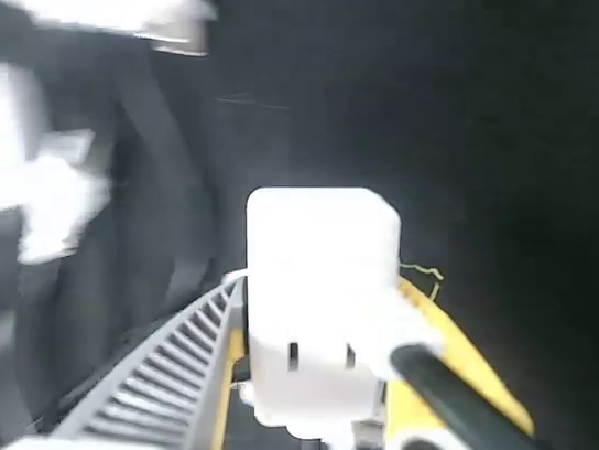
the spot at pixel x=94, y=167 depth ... 0.223 m.
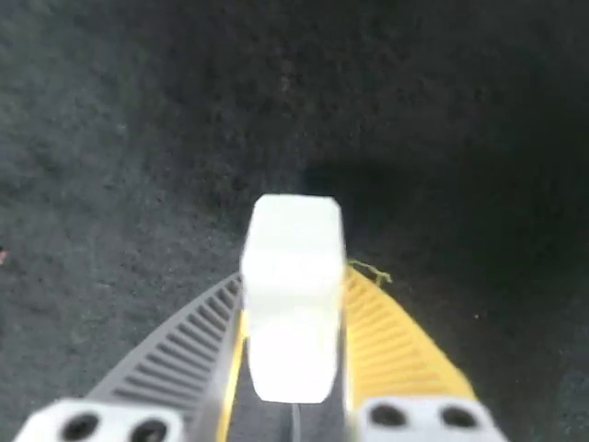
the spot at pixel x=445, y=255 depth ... 0.136 m.
